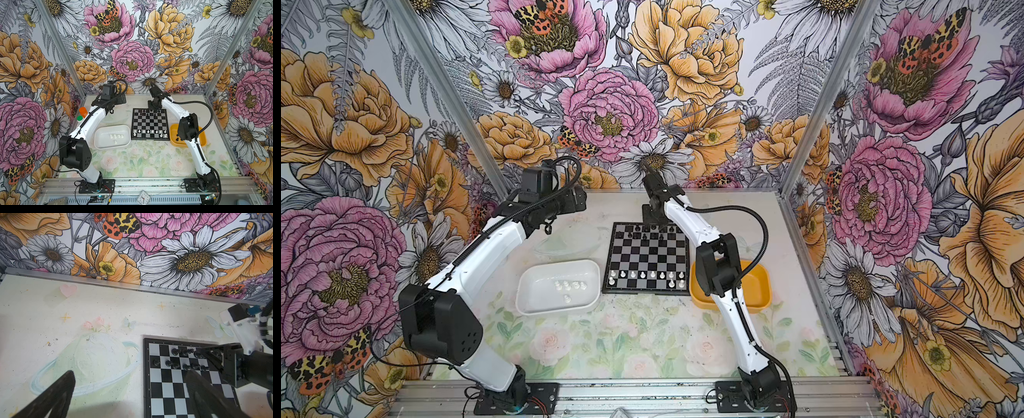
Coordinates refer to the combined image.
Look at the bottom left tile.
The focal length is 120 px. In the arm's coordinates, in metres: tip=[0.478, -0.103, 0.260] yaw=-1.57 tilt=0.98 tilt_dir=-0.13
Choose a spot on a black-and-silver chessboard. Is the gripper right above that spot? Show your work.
Black-and-silver chessboard: pixel (167, 383)
Where the gripper would land: (112, 379)
Offset right in the picture ~ 0.148 m
Offset up in the picture ~ -0.009 m
Picture right, in the arm's axes = (cos(yaw), sin(yaw)) = (cos(-1.57), sin(-1.57)) = (0.001, -1.000)
Picture up, in the arm's axes = (-sin(yaw), cos(yaw)) = (1.000, 0.001)
Move = offset right * picture right + offset up * picture up = 0.148 * (0.001, -1.000) + (-0.009) * (1.000, 0.001) = (-0.009, -0.148) m
Target = tip + move = (0.478, -0.103) + (-0.009, -0.148) = (0.469, -0.251) m
Length of the move = sqrt((-0.009)**2 + (-0.148)**2) = 0.148 m
Lined up (within 0.02 m)? 0.148 >= 0.02, so no
